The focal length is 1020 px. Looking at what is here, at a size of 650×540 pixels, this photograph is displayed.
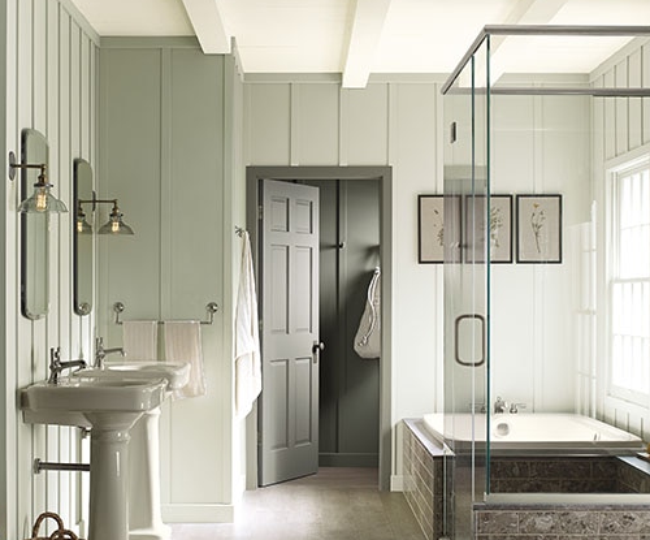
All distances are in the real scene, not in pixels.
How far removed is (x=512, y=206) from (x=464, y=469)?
1079mm

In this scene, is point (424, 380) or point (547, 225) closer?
point (547, 225)

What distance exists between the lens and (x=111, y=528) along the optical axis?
431cm

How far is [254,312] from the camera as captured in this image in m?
6.22

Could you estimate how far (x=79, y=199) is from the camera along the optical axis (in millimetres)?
5170

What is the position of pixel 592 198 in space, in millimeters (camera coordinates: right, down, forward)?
(1082, -290, 4090)

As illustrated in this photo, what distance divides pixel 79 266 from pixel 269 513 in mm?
1806

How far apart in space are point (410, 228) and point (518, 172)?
8.02 ft

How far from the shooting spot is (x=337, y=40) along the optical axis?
18.6 feet

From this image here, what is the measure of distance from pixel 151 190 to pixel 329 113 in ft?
4.61

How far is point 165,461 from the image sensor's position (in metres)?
5.68

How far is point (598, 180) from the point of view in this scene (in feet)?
13.3

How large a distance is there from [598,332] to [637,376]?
9.2 inches

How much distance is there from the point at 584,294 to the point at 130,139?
274 centimetres

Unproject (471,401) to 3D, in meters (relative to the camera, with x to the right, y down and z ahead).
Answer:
(0.59, 0.53, 4.09)

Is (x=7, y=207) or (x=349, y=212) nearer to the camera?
(x=7, y=207)

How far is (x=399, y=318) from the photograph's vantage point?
648 cm

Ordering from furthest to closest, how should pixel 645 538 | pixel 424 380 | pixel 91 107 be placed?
1. pixel 424 380
2. pixel 91 107
3. pixel 645 538

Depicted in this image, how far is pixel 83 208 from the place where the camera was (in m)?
5.25

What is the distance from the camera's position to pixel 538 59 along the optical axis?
3935 millimetres

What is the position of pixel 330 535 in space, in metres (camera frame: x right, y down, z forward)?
(0.03, 1.37, 5.29)

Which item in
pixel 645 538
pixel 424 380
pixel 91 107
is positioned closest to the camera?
pixel 645 538
